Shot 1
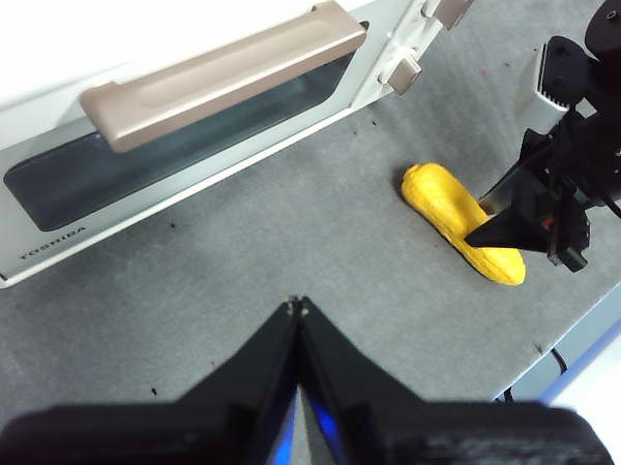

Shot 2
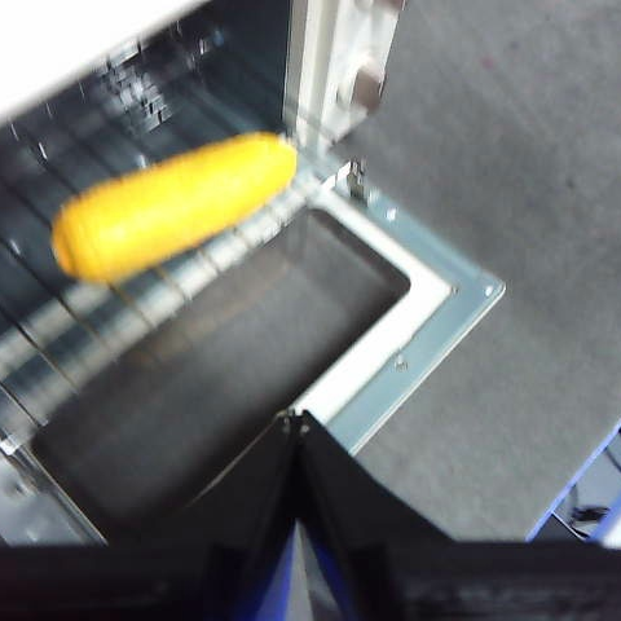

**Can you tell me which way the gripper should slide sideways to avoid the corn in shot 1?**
left

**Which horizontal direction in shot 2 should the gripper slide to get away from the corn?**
right

